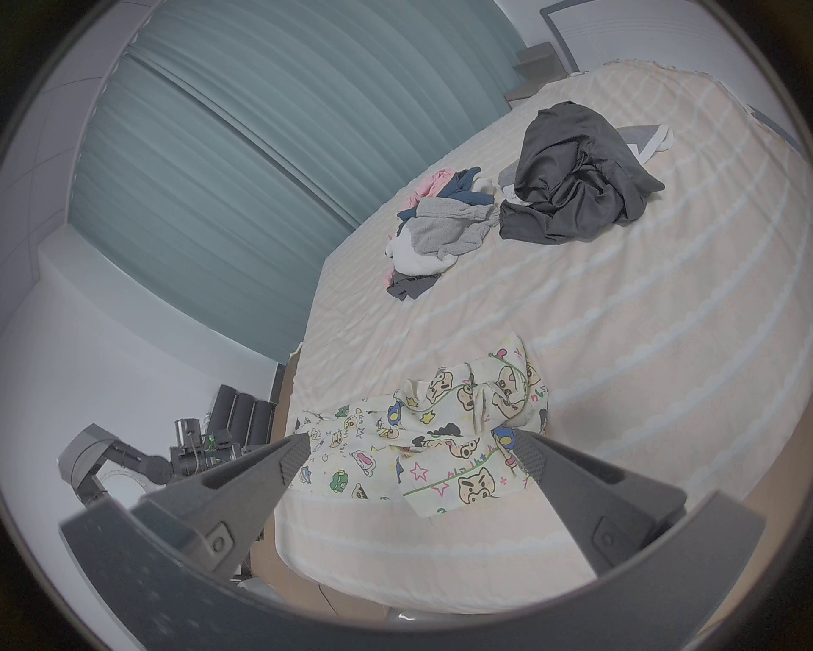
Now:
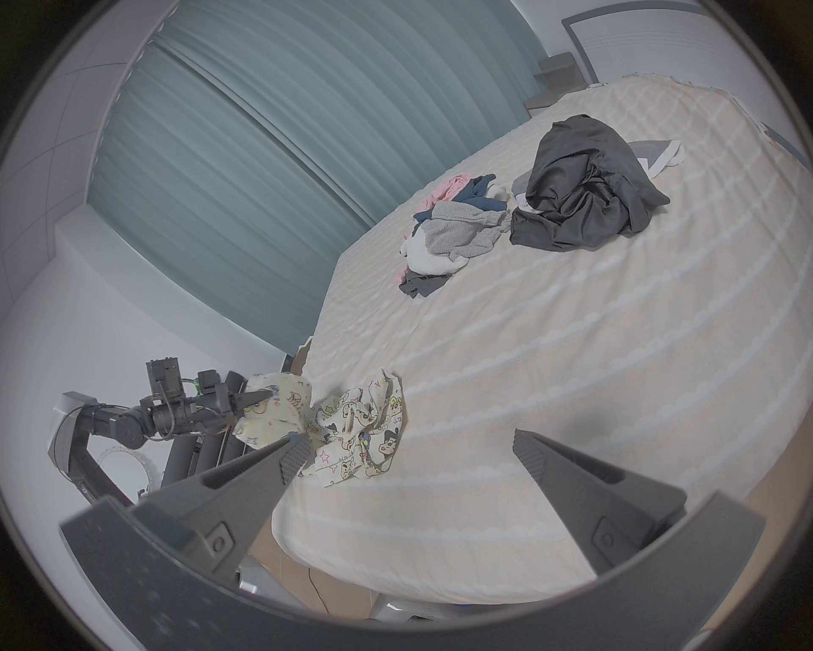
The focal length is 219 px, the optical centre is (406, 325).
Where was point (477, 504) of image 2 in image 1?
[485, 517]
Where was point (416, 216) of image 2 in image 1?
[400, 215]
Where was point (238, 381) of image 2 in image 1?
[230, 394]
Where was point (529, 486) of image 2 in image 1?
[538, 496]
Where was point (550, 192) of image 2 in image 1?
[540, 182]
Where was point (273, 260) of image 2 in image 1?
[257, 268]
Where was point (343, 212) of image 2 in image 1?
[325, 215]
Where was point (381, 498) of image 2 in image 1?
[384, 515]
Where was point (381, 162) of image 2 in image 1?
[362, 161]
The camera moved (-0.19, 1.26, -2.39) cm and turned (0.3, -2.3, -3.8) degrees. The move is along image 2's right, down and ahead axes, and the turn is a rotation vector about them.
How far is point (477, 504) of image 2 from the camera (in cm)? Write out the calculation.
In image 1: (485, 517)
Lens distortion: too large to triangulate
Estimated depth ≈ 21.7 cm
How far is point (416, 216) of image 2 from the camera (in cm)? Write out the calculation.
In image 1: (400, 215)
Lens distortion: small
Corrected for the turn = (400, 215) rotated by (-0.3, 2.3, 3.8) degrees = (416, 217)
Disparity in y = 217 - 216 = 1 px, too small to triangulate
Estimated depth ≈ 59.5 cm
